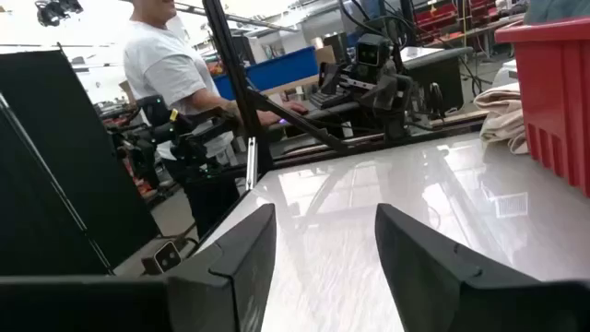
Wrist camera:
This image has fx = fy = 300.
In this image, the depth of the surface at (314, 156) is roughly 0.835 m.
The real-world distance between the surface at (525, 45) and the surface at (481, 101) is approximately 0.198 m.
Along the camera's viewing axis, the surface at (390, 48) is 0.601 m out.
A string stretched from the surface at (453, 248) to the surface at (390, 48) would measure 0.610 m.
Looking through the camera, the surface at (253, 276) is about 0.073 m away.
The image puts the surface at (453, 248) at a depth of 0.070 m.
